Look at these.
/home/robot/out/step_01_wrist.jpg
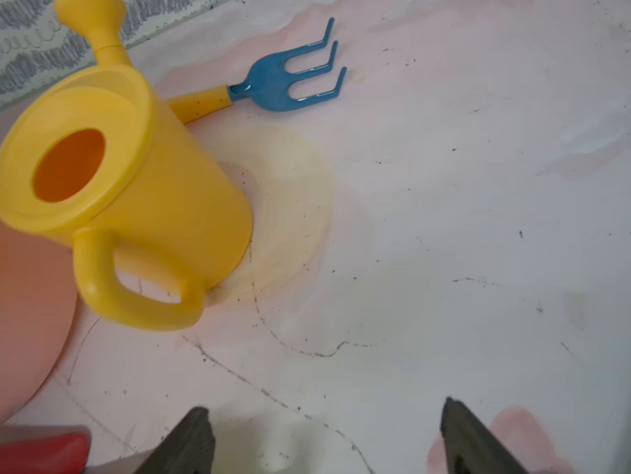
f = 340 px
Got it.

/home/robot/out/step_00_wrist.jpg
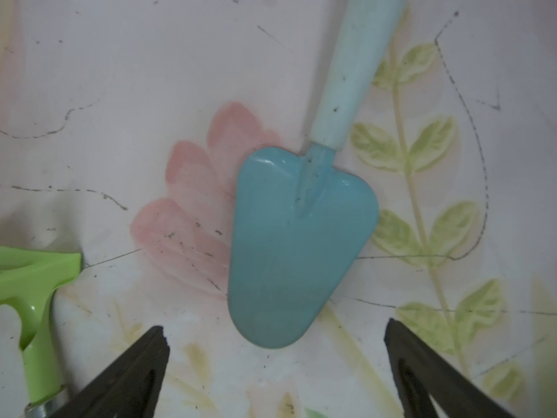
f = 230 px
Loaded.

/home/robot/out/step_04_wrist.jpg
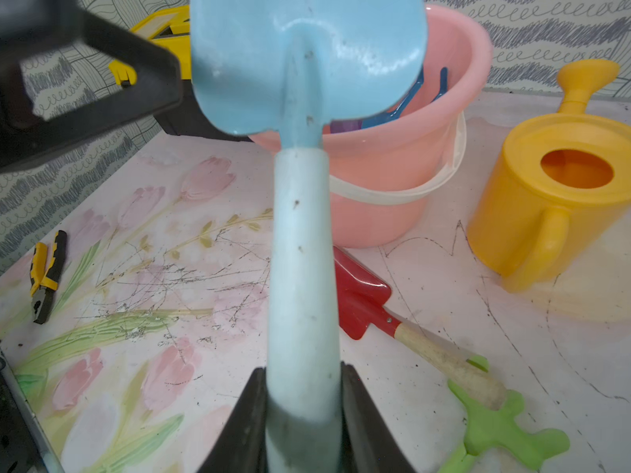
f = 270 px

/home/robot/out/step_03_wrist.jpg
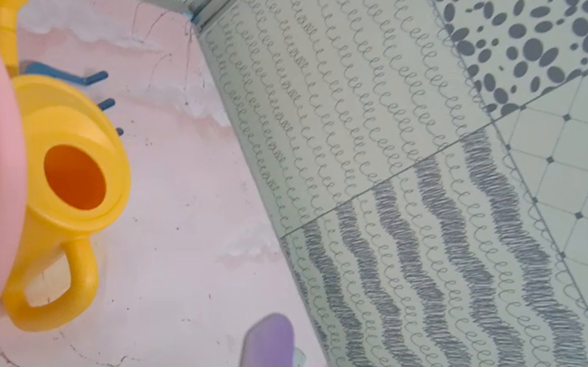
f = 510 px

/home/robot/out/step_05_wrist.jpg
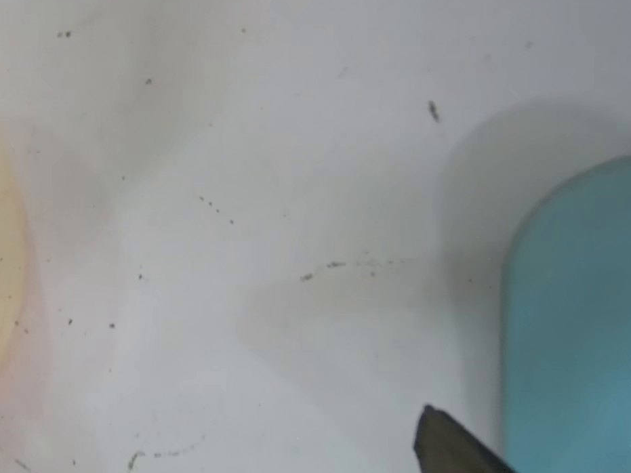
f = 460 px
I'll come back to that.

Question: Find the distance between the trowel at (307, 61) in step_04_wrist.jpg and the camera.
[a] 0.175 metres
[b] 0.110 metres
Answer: b

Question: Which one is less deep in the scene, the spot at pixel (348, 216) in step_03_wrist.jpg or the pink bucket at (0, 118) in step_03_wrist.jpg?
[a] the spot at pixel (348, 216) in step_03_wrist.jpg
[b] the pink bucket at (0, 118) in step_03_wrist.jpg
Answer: b

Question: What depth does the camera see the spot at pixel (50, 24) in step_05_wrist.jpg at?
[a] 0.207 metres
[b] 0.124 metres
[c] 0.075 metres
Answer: b

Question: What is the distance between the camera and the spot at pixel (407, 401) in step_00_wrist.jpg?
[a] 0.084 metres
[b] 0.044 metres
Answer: a

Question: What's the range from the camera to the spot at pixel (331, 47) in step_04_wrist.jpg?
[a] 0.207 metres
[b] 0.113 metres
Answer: b

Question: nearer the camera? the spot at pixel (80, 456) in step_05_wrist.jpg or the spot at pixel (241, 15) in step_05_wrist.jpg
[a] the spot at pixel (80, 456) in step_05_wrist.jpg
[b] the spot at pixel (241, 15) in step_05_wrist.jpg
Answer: b

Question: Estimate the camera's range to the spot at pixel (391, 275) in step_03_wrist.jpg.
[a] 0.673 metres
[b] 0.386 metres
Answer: a

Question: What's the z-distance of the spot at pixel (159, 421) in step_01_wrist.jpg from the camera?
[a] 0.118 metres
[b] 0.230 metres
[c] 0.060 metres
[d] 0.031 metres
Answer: b

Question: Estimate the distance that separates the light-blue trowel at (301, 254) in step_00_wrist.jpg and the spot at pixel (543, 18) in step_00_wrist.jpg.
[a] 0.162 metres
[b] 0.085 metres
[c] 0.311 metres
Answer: a

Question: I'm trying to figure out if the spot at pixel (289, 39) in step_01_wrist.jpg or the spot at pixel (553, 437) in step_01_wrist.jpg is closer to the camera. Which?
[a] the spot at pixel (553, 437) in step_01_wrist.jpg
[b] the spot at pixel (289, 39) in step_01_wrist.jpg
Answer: a

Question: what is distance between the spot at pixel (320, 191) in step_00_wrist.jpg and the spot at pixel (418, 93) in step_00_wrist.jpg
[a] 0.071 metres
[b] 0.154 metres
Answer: a

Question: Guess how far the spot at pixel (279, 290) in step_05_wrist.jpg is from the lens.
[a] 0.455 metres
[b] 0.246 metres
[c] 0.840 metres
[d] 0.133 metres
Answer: d

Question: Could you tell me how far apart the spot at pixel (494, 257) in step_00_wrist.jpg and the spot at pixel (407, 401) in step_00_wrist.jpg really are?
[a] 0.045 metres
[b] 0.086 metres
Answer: b

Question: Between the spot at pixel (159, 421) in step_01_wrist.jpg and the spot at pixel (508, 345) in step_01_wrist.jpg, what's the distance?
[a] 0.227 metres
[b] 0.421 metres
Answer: a

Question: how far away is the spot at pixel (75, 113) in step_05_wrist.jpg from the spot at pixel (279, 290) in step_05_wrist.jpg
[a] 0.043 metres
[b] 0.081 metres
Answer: b

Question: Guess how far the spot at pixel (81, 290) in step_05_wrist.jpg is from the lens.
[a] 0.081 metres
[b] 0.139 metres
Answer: b

